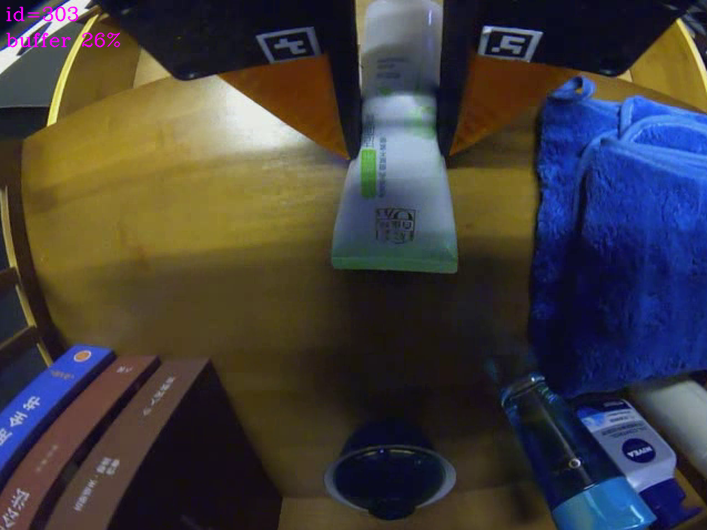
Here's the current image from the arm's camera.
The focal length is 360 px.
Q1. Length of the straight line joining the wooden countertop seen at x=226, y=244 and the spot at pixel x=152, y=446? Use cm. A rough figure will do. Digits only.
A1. 12

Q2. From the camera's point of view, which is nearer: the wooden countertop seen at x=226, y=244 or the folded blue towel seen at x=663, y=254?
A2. folded blue towel

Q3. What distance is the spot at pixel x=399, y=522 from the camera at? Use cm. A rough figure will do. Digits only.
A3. 21

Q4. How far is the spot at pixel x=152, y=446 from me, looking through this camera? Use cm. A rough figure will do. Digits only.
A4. 12

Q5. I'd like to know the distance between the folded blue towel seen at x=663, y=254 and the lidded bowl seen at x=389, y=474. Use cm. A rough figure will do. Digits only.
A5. 18

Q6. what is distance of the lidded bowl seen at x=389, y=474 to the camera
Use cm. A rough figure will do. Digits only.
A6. 16

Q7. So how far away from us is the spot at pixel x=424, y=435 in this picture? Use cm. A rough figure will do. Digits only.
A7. 20

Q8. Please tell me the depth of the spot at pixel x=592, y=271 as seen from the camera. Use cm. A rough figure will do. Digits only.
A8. 13

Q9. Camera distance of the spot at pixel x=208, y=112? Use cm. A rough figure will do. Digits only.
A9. 16

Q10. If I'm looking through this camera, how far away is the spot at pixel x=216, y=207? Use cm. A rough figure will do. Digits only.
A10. 17

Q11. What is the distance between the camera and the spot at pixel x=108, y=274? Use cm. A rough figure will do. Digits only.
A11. 19

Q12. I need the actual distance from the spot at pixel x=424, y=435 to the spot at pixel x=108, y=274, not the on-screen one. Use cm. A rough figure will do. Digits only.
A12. 22

